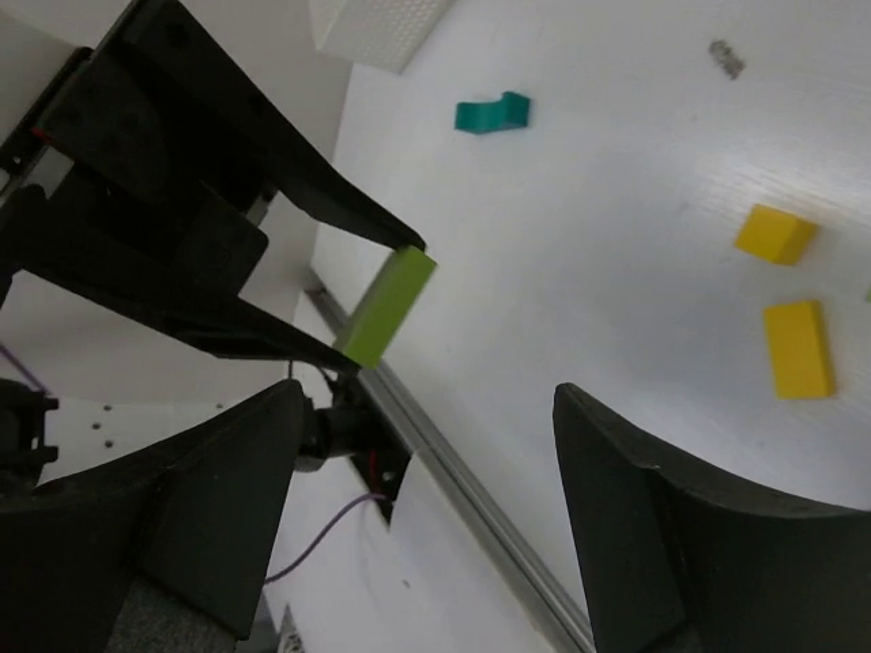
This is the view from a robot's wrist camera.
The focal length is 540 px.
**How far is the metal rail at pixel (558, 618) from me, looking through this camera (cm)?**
About 42.3 cm.

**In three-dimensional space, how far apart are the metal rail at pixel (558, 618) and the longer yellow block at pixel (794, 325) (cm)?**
About 29.1 cm.

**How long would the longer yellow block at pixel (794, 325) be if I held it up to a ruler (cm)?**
About 4.9 cm.

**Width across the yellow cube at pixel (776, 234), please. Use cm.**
About 3.3 cm.

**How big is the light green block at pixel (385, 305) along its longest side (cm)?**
About 4.9 cm.

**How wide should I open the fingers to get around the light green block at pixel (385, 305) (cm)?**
About 1.8 cm.

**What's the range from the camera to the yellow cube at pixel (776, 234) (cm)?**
About 27.3 cm.

